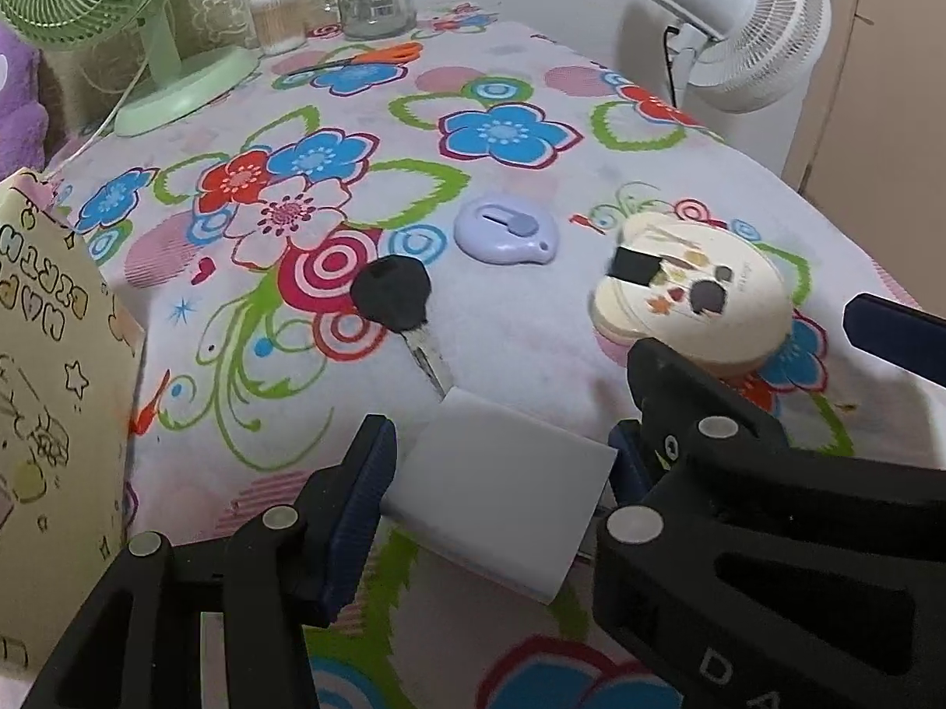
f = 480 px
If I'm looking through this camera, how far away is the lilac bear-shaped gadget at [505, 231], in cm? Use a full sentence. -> Looking through the camera, the lilac bear-shaped gadget at [505, 231] is about 19.2 cm away.
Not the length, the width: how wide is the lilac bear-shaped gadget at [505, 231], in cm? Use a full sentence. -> The lilac bear-shaped gadget at [505, 231] has a width of 4.3 cm.
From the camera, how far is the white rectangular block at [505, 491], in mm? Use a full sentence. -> The white rectangular block at [505, 491] sits 100 mm from the camera.
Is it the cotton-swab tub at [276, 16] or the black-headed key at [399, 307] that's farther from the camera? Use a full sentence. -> Of the cotton-swab tub at [276, 16] and the black-headed key at [399, 307], the one farther from the camera is the cotton-swab tub.
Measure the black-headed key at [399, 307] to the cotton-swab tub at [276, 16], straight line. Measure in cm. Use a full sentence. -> The actual distance between the black-headed key at [399, 307] and the cotton-swab tub at [276, 16] is close to 43.7 cm.
